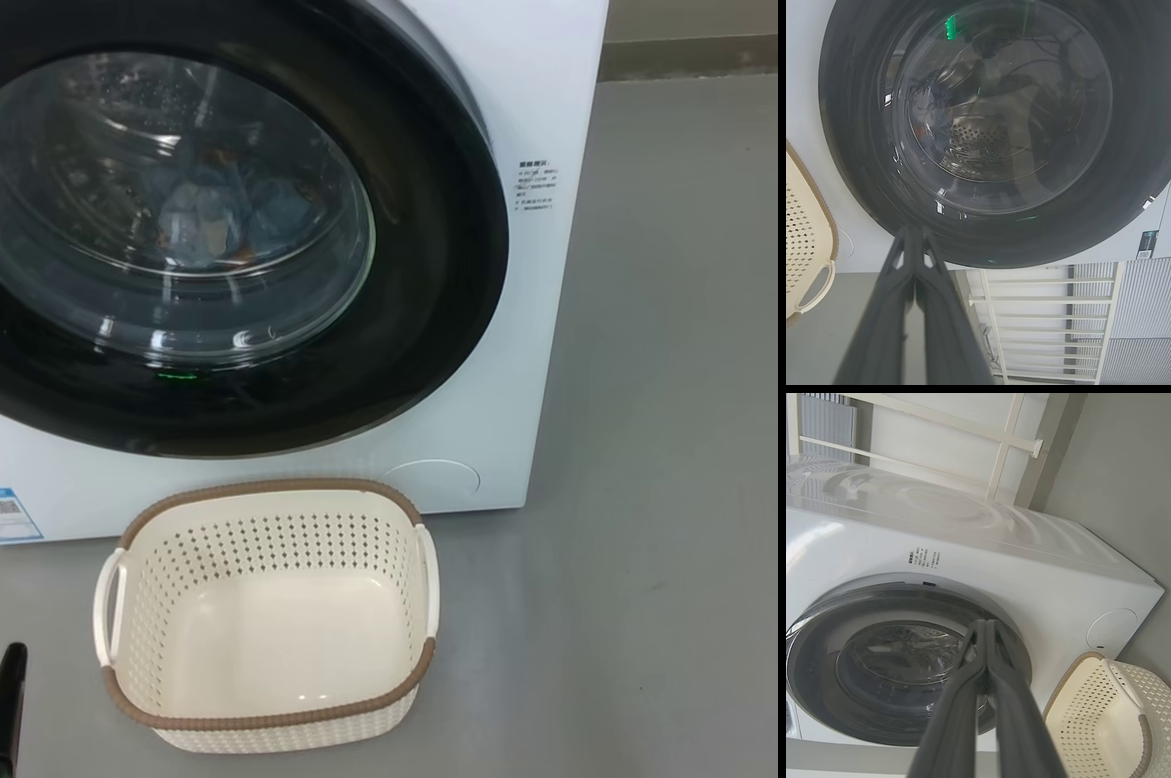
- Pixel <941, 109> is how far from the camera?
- 0.390 meters
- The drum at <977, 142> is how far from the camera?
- 0.418 meters
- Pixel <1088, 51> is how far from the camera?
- 0.332 meters
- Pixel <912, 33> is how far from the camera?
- 0.309 meters
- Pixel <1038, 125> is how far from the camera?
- 0.397 meters
